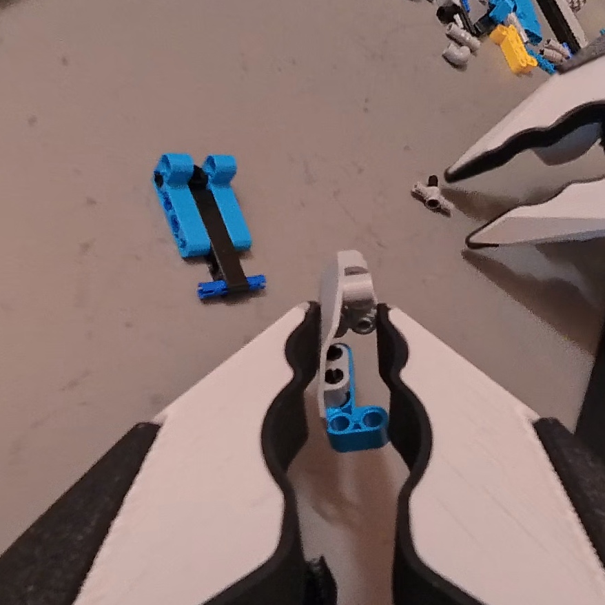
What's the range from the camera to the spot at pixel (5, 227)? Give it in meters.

0.166 meters

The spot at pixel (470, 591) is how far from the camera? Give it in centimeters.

6.2 centimeters

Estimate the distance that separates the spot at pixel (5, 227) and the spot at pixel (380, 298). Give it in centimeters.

13.1 centimeters

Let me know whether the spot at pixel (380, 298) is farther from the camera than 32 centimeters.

no

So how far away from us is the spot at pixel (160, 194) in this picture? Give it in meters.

0.195 meters

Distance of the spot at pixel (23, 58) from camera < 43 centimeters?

yes

